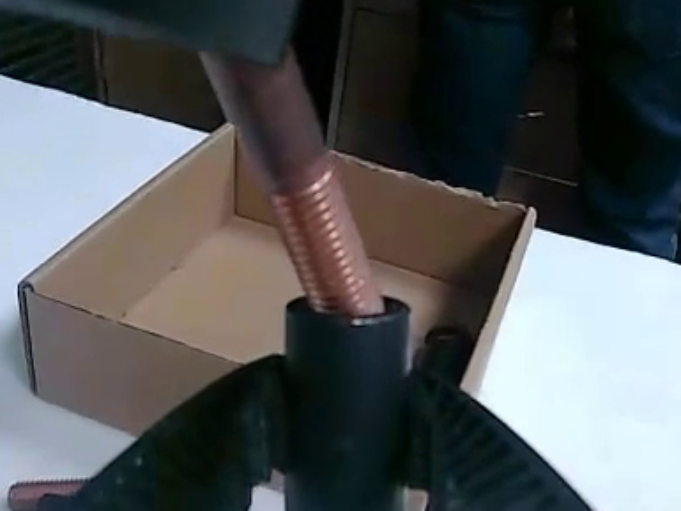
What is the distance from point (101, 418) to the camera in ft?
0.982

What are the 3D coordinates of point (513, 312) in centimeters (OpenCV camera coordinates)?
(8.8, 2.9, 40.1)

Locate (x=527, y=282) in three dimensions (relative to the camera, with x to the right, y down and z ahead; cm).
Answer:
(10.1, 1.4, 42.6)

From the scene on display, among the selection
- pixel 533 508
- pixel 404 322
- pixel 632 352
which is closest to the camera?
pixel 533 508

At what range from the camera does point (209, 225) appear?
0.403 meters

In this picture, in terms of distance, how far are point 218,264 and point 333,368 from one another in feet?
0.933

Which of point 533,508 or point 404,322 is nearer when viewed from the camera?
point 533,508

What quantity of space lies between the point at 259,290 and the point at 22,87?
0.265m

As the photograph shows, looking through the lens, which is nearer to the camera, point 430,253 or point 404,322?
point 404,322

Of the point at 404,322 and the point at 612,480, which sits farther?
the point at 612,480

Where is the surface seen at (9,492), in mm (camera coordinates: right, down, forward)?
(-106, 76, 260)

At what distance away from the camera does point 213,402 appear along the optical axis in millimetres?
120

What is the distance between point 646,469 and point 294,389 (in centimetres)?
23.9

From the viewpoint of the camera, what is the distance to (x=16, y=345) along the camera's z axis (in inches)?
13.26

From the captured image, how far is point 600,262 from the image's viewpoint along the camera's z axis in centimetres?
45.3

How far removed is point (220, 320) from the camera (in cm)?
36.5

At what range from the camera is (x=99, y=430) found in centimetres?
29.9

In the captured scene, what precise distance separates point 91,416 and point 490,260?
204mm

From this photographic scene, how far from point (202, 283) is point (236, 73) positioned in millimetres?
292

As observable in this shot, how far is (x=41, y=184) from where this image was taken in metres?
0.447

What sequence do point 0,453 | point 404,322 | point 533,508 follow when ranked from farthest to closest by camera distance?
1. point 0,453
2. point 404,322
3. point 533,508

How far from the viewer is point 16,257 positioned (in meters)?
0.389

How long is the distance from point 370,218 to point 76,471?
18.7 centimetres
